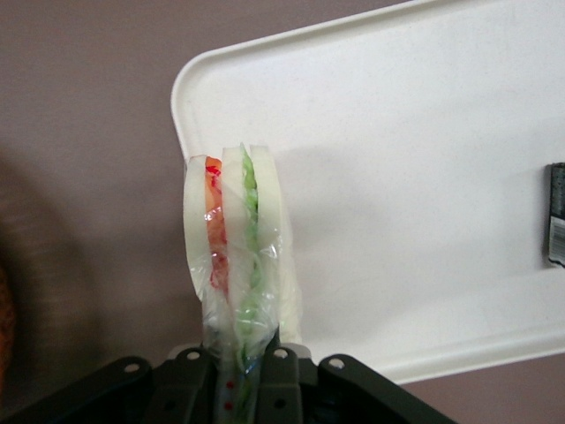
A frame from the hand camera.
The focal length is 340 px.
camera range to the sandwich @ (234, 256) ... 144 millimeters
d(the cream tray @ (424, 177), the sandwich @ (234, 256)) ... 163 millimeters
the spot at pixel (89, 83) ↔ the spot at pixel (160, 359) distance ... 216 millimeters
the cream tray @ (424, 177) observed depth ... 244 millimeters
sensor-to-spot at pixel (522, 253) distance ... 255 millimeters
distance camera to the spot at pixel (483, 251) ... 255 millimeters
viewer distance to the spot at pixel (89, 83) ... 236 millimeters
